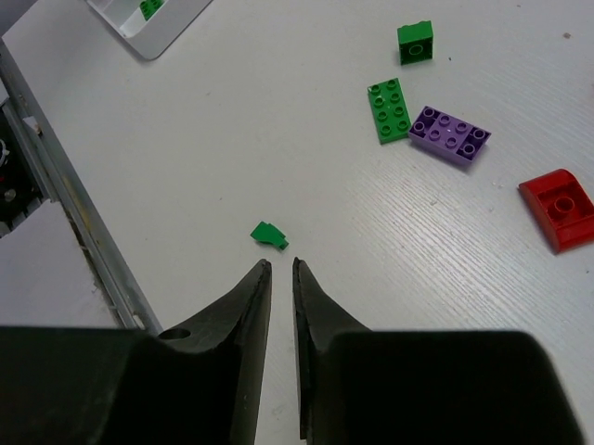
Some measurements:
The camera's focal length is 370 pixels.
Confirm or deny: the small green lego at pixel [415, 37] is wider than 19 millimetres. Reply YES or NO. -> YES
